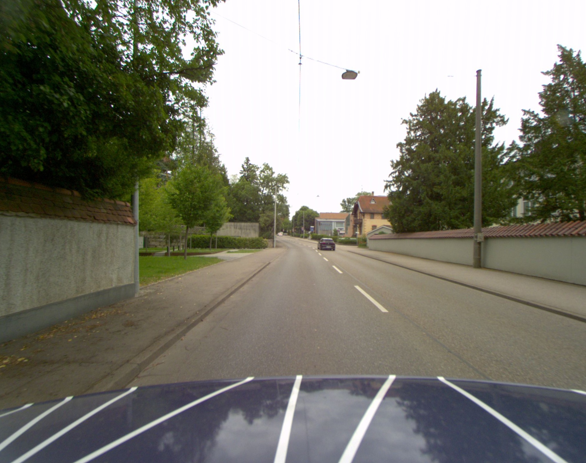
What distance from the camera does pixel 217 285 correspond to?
9.11m

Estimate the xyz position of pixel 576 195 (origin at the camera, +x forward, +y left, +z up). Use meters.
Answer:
(8.75, -9.27, 1.15)

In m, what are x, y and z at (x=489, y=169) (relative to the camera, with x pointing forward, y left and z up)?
(16.91, -12.31, 3.82)

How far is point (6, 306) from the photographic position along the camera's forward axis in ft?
12.3

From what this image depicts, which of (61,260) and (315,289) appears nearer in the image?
(61,260)

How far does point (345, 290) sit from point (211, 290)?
4.08 m

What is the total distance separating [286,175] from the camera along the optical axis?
197 ft

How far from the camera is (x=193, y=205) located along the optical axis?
16165 millimetres

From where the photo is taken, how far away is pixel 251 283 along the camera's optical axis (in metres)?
10.2

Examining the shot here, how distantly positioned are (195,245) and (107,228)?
29.1m

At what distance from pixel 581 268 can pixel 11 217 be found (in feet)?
43.4

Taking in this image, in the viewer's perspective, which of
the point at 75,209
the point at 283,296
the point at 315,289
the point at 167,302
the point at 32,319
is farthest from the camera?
the point at 315,289

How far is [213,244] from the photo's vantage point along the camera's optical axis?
111 ft

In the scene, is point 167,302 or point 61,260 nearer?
point 61,260

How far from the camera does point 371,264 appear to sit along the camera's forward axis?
17.4m

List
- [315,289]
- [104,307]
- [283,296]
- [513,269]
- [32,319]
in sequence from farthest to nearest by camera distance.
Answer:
[513,269]
[315,289]
[283,296]
[104,307]
[32,319]

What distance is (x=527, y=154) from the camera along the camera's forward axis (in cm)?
1082

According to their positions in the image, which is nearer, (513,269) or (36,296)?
(36,296)

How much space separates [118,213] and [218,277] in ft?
16.5

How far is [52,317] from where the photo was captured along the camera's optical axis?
4.35m

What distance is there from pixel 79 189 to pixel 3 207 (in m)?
1.01

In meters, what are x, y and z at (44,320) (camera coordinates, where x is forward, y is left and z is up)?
(4.23, 3.73, -1.33)

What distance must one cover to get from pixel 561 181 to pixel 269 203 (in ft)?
179
